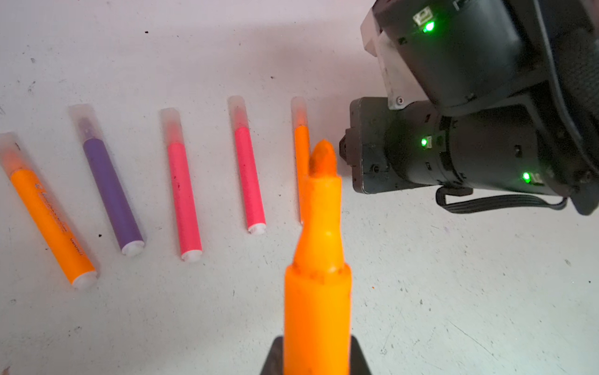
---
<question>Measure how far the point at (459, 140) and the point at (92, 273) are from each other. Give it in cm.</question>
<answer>25.6 centimetres.</answer>
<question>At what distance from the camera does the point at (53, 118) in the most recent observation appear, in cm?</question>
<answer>27.8 centimetres.</answer>
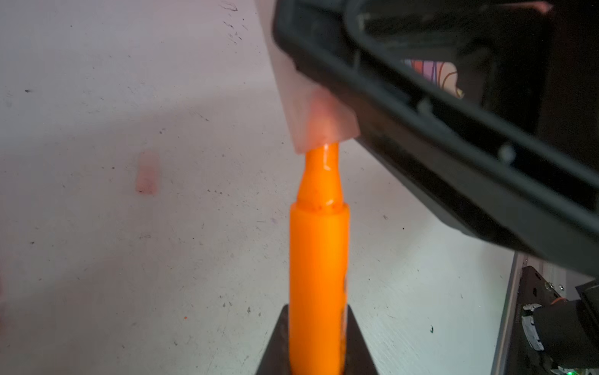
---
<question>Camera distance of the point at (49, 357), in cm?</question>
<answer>16.6 centimetres.</answer>
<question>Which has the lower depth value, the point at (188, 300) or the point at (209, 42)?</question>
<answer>The point at (188, 300).</answer>
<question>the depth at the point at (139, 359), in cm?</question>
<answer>18.0 centimetres.</answer>
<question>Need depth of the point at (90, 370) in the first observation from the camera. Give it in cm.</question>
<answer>21.3 centimetres.</answer>
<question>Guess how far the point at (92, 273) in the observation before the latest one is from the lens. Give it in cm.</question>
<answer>23.0 centimetres.</answer>
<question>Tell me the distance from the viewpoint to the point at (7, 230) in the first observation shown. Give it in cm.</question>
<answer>23.7 centimetres.</answer>
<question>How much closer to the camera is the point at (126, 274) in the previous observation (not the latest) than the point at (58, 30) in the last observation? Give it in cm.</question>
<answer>3.9 centimetres.</answer>
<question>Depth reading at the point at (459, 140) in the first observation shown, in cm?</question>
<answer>17.5 centimetres.</answer>
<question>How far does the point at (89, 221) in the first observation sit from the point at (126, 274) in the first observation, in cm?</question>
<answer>5.1 centimetres.</answer>
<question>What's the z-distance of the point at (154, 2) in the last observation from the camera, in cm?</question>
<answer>35.8 centimetres.</answer>
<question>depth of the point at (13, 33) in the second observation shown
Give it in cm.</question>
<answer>25.8 centimetres.</answer>
